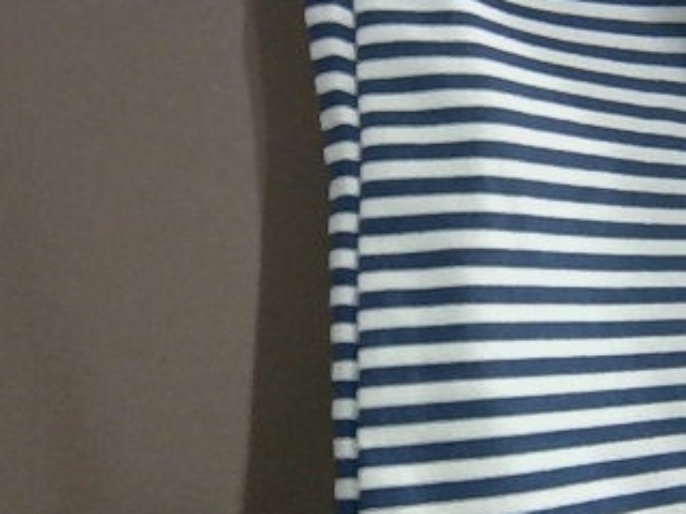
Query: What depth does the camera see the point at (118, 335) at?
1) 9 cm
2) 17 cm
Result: 2
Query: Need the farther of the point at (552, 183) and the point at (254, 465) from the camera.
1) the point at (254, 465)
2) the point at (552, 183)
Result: 2
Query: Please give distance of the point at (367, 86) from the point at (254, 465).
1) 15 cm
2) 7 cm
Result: 2
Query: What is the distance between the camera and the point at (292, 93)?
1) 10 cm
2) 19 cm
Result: 2
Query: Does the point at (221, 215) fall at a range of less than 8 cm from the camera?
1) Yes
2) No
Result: 2
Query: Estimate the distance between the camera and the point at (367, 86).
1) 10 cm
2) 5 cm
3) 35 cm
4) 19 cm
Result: 4
